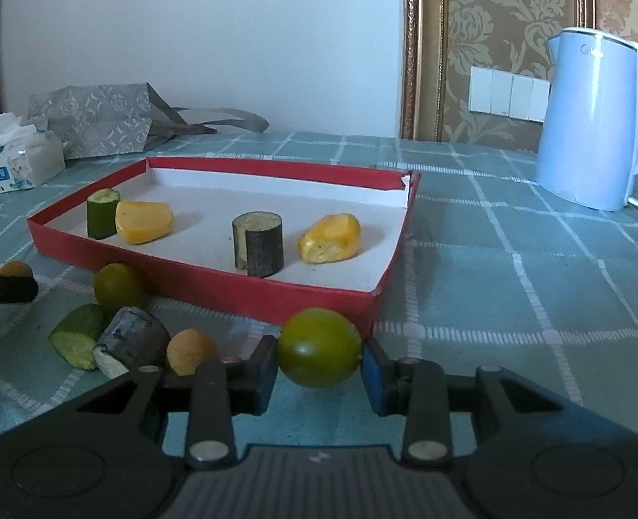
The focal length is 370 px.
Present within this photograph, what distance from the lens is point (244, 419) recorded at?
0.515 ft

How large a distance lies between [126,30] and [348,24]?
21.82 inches

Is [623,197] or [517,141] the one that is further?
[517,141]

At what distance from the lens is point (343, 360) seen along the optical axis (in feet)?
0.424

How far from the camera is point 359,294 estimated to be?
7.19 inches

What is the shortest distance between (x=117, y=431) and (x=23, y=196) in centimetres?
55.6

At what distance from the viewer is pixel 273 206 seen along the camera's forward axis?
35.3cm

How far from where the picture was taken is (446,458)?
0.180 feet

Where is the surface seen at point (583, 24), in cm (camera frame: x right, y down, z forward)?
(54.0, -47.5, 49.7)

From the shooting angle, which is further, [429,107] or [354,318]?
[429,107]

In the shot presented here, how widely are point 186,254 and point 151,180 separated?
0.198 m

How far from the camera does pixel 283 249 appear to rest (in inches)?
11.20

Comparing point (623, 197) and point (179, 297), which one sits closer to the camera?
point (179, 297)

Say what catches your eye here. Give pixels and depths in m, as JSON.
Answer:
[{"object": "small brown fruit", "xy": [190, 351], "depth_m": 0.165}, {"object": "green round fruit", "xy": [320, 348], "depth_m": 0.127}]

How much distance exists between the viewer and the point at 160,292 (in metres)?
0.231

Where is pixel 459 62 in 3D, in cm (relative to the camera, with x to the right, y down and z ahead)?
(26.8, -37.3, 60.2)

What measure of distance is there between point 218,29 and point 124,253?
2.333 feet

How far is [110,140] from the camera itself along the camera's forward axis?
1.742ft
